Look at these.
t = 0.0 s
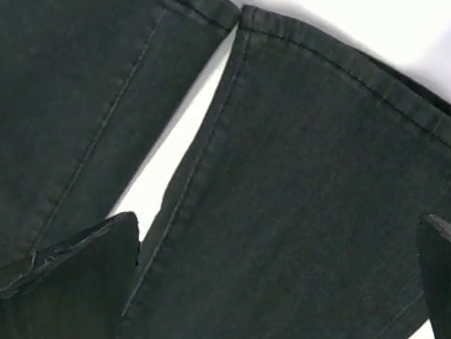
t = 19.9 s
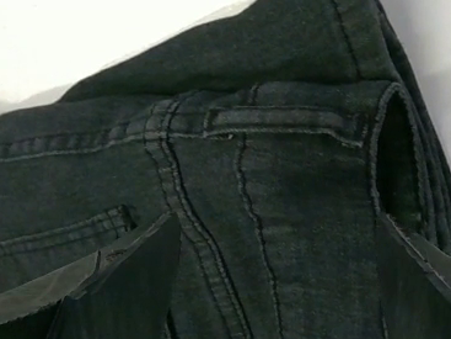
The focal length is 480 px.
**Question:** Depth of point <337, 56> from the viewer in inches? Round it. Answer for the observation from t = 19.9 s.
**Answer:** 7 in

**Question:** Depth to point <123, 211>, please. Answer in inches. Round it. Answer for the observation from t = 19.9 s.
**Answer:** 9 in

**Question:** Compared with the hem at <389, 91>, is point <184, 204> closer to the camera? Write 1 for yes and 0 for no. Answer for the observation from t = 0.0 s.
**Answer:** 0

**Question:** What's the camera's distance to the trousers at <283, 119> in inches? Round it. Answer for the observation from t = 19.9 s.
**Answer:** 7 in

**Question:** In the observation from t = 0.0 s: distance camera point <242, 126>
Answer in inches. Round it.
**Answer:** 12 in

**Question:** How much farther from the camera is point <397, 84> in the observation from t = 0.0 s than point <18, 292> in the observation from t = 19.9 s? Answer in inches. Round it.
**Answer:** 7 in

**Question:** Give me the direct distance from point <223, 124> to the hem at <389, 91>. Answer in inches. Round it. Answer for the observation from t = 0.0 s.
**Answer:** 4 in

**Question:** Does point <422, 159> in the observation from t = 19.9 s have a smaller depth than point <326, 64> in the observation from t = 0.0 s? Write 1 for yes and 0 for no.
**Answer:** 1

